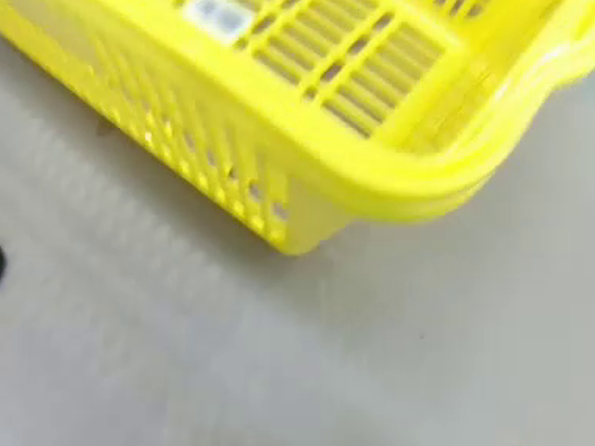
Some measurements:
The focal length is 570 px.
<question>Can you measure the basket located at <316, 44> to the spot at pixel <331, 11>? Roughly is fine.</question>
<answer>About 1 in</answer>
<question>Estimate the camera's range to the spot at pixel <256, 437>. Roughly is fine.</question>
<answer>About 11 in</answer>
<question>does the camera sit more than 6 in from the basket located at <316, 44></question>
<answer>Yes</answer>
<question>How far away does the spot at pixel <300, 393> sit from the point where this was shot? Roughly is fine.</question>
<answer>About 11 in</answer>
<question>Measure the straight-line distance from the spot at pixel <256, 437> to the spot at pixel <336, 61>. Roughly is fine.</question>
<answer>About 9 in</answer>
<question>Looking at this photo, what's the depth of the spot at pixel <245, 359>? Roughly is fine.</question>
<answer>About 11 in</answer>
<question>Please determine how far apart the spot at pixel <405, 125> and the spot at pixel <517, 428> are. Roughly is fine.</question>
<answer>About 7 in</answer>
